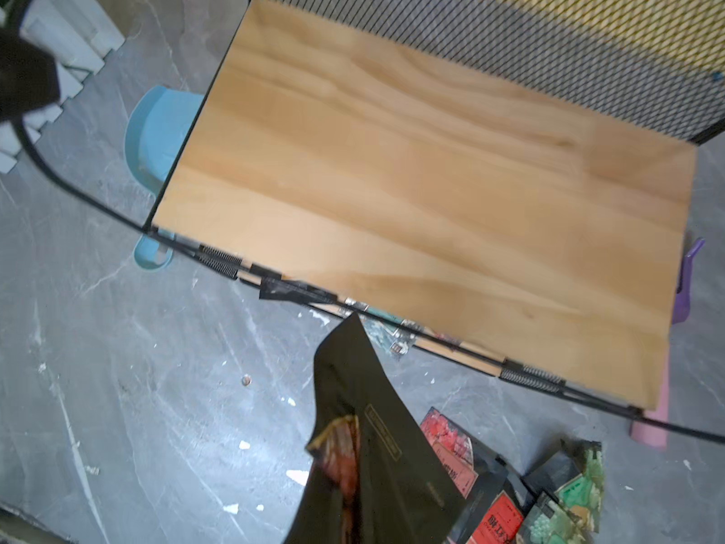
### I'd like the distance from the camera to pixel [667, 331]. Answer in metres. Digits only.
0.177

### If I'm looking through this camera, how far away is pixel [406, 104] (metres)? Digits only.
0.184

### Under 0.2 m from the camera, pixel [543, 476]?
no

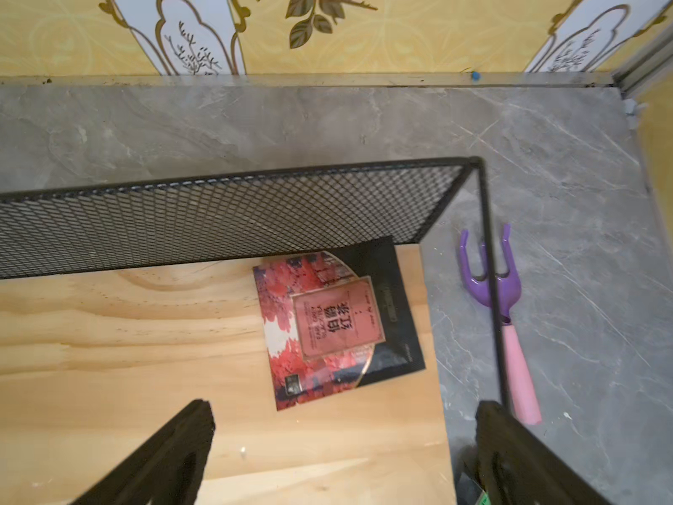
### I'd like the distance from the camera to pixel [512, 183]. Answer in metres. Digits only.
0.395

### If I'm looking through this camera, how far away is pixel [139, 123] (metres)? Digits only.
0.386

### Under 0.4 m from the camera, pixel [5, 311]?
yes

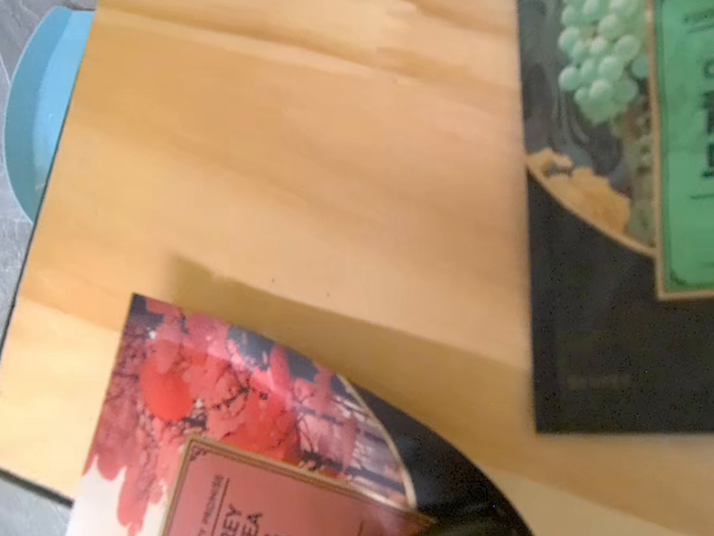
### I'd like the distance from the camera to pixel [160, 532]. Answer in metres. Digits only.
0.093

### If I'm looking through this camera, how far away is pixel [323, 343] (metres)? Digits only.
0.105

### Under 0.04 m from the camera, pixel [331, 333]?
no

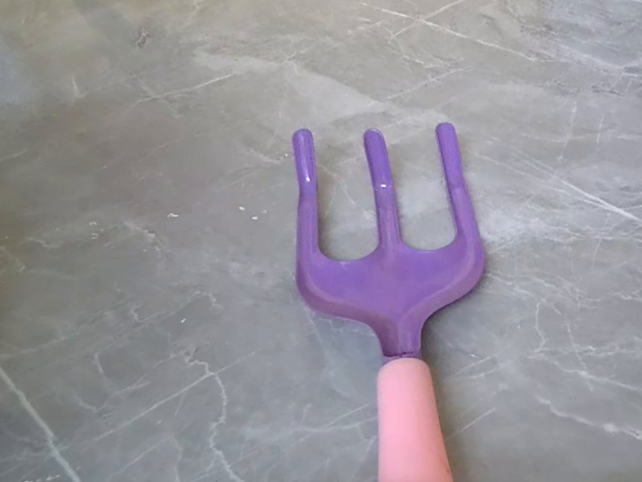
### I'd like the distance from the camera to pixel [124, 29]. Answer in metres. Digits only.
0.400

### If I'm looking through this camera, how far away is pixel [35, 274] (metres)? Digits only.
0.259

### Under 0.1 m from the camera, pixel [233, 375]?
no

